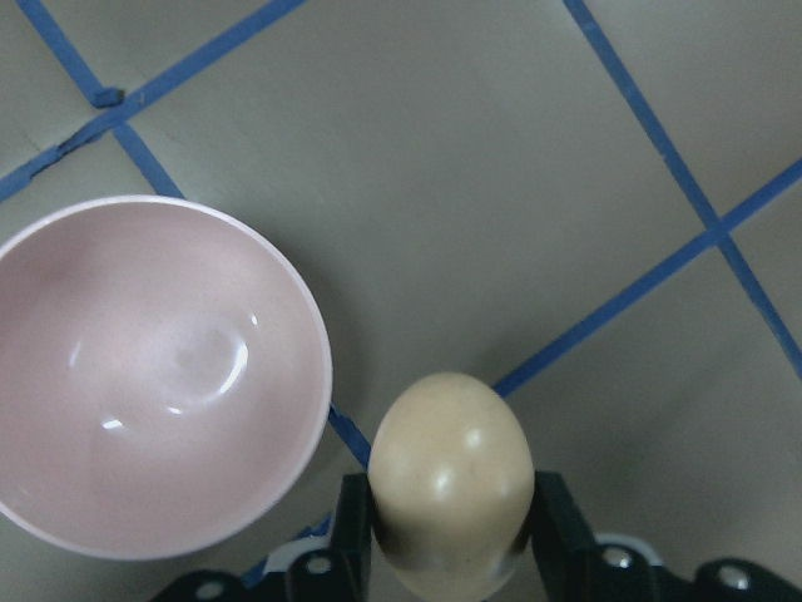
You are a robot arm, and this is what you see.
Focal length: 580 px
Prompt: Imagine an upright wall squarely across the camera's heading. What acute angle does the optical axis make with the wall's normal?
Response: 83°.

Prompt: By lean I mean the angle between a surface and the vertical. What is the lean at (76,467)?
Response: 29°.

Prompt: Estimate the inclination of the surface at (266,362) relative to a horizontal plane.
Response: 29°.

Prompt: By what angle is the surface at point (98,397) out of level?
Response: 22°.

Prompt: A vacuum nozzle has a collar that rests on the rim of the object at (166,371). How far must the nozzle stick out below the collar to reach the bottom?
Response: 53 millimeters.

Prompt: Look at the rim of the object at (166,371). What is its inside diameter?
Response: 148 millimeters.

